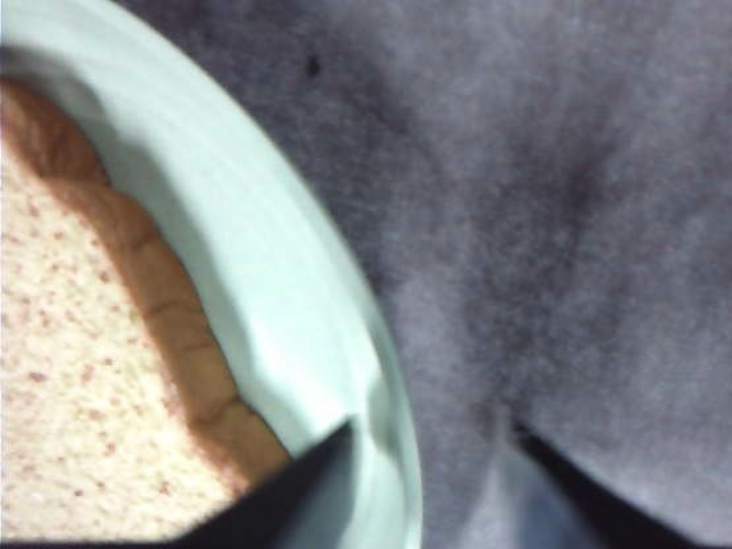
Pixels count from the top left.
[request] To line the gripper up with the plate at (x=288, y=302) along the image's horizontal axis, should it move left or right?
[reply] left
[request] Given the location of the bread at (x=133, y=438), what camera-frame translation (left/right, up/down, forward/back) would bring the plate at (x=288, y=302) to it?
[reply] 1.5 inches left, 1.3 inches down, 0.2 inches forward
